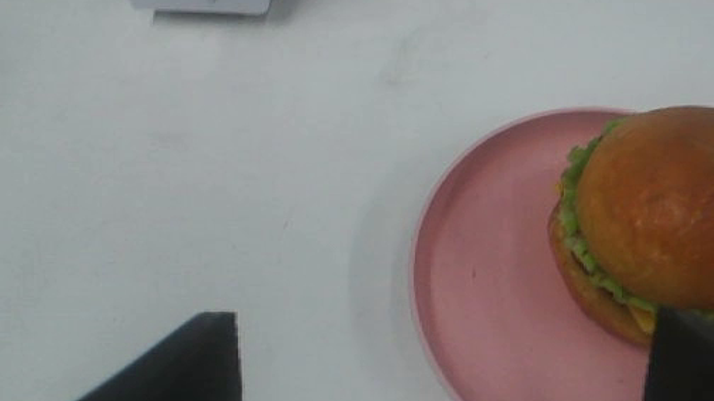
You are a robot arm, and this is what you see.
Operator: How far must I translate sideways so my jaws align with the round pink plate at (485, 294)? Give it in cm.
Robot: Just about 3cm right.
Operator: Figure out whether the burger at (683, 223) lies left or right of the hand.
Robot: It's right for the burger at (683, 223).
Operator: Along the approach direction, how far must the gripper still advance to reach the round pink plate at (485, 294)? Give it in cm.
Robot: Estimated 24cm.
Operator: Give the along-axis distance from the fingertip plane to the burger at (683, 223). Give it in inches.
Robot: I'd say 7in.
